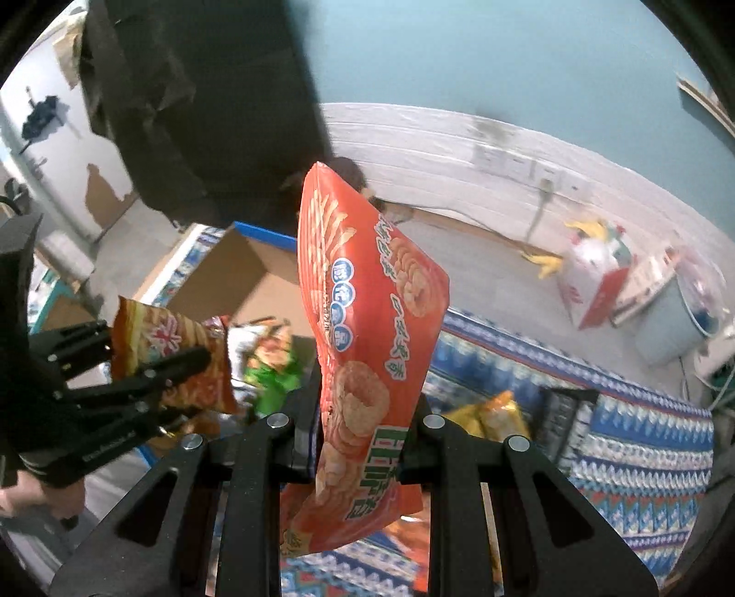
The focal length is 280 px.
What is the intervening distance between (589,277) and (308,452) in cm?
70.0

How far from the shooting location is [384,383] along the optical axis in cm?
7.1

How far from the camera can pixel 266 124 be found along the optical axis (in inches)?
25.82

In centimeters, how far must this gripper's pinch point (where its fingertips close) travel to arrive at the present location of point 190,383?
12.6

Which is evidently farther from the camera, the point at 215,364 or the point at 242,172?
the point at 242,172

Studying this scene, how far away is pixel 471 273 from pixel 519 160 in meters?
0.37

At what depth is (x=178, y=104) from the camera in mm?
425

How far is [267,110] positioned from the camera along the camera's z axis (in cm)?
62.8

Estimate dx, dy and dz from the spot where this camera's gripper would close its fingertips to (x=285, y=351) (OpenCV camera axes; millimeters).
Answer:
(-79, 23, 173)

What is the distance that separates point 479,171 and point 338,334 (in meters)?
0.81

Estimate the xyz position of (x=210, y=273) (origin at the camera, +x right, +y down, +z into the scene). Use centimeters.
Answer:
(-20.0, -3.3, 35.4)

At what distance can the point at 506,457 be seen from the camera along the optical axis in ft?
0.20

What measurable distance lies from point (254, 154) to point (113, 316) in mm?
1129

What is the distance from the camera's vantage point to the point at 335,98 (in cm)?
72.6

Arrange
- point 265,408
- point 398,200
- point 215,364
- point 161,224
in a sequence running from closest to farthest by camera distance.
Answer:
point 215,364, point 265,408, point 398,200, point 161,224

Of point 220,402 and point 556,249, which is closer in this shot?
point 220,402

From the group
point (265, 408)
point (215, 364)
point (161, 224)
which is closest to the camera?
point (215, 364)

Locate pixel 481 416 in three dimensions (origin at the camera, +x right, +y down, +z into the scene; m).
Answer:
(0.129, 0.123, 0.252)

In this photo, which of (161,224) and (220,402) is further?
(161,224)

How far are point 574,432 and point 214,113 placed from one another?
0.88 meters

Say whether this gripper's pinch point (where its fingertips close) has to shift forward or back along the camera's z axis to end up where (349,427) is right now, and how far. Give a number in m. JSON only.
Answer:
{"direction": "back", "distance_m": 0.061}

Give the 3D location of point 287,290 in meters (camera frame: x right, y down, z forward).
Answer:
(-0.103, -0.010, 0.417)

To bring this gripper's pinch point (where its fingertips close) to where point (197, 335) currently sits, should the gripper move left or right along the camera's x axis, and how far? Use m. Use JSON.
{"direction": "left", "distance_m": 0.112}

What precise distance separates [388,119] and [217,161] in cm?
49.5

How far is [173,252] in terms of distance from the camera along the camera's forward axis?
53.5cm

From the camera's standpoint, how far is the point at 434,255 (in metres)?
0.87

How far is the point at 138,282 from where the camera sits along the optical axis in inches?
44.67
